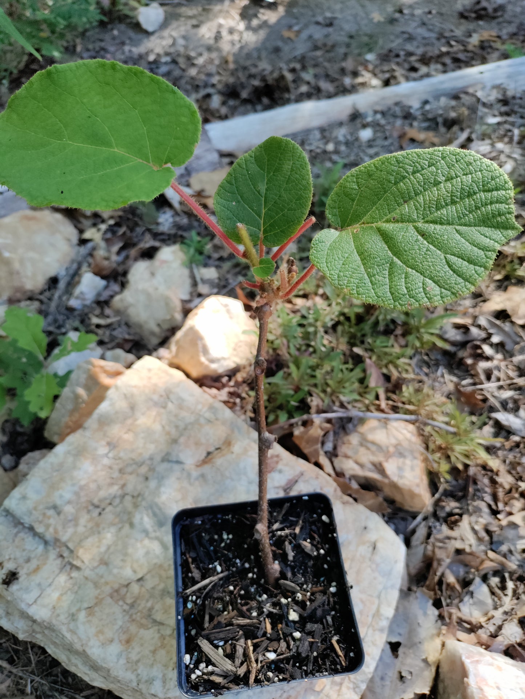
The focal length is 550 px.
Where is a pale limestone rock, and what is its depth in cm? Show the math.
Location: (155, 294)
Edges: (139, 333), (176, 245)
Apparent size = √((176 − 139)² + (333 − 245)²) = 95 px
Physical size ≈ 10.8 cm
Distance = focal length × physical size / apparent size = 550 × 10.8 / 95 = 62.5 cm
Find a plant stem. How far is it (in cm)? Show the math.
Location: (264, 447)
Edges: (262, 303), (270, 586)
Apparent size = √((270 − 262)² + (586 − 303)²) = 283 px
Physical size ≈ 15.0 cm
Distance = focal length × physical size / apparent size = 550 × 15.0 / 283 = 29.2 cm
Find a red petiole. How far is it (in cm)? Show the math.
Location: (205, 218)
Edges: (171, 182), (241, 257)
Apparent size = √((241 − 171)² + (257 − 182)²) = 103 px
Physical size ≈ 4.3 cm
Distance = focal length × physical size / apparent size = 550 × 4.3 / 103 = 23.0 cm
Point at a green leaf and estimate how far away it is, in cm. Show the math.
Location: (266, 192)
Edges: (234, 241), (297, 146)
Apparent size = √((297 − 234)² + (241 − 146)²) = 114 px
Physical size ≈ 5.4 cm
Distance = focal length × physical size / apparent size = 550 × 5.4 / 114 = 26.1 cm
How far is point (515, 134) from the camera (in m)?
0.71
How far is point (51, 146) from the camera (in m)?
0.23
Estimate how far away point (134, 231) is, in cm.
69.5
